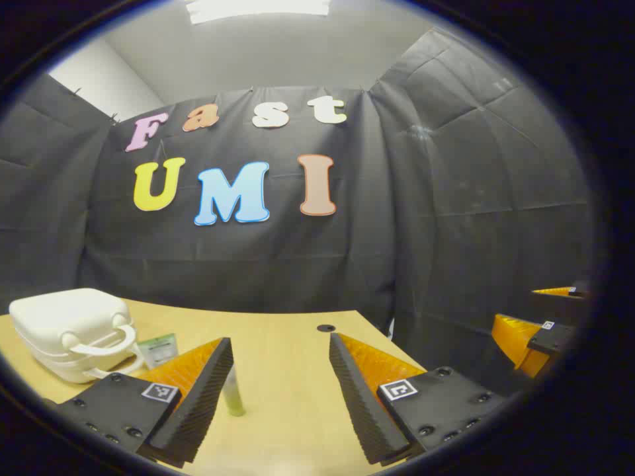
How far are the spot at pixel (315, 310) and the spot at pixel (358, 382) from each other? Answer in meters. 0.671 meters
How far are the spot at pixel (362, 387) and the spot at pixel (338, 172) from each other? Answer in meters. 0.729 meters
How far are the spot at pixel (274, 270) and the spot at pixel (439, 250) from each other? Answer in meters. 0.602 meters
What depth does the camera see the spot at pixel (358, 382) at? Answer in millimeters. 76 millimeters
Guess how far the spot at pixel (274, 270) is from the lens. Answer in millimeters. 703 millimeters
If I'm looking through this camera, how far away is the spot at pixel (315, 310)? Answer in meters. 0.710 meters
